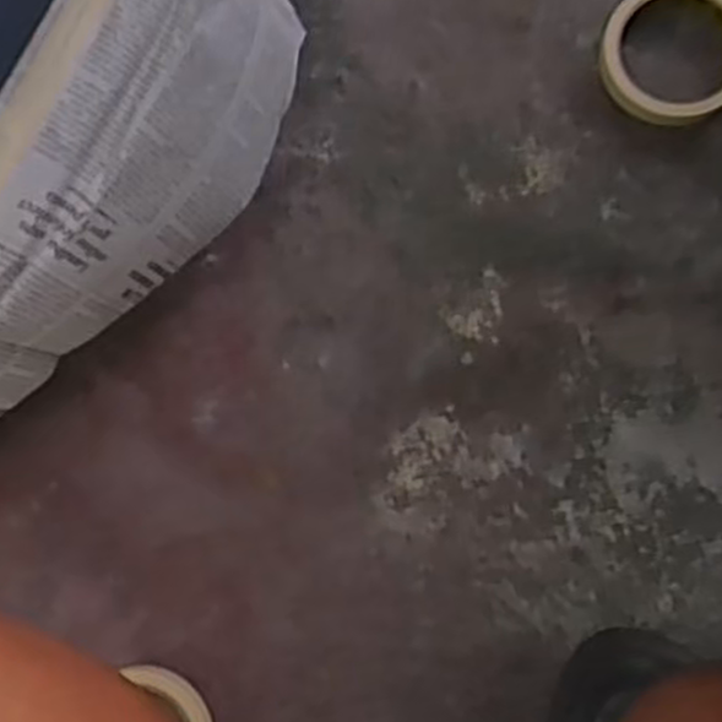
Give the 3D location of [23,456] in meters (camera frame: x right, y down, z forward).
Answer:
(-0.228, 0.065, 0.651)

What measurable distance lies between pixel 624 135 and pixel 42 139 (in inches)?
14.95

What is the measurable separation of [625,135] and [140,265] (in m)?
0.334

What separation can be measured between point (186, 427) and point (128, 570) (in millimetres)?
102

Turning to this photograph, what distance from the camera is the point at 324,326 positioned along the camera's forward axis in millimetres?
652

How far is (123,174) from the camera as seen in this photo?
0.503 metres

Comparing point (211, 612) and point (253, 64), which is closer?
point (253, 64)

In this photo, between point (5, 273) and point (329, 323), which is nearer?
point (5, 273)

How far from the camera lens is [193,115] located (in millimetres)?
517

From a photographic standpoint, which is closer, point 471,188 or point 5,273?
point 5,273

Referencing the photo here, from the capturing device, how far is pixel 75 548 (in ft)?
2.120

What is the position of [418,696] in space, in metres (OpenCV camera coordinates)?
(0.037, 0.215, 0.627)

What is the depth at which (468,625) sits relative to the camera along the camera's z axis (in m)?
0.629

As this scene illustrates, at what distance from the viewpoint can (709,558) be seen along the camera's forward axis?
62.9cm

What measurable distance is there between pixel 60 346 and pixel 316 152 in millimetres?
222

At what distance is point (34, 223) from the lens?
490 mm

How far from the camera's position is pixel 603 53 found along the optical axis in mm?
655

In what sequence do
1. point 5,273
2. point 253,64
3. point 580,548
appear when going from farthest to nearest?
point 580,548 → point 253,64 → point 5,273

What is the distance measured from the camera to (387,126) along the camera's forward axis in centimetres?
66.0

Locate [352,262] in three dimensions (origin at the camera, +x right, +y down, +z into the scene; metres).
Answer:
(-0.006, -0.066, 0.653)

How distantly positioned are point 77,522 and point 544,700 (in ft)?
1.068

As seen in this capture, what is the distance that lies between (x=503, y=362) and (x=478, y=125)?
0.530 ft

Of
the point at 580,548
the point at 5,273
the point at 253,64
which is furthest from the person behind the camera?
the point at 580,548
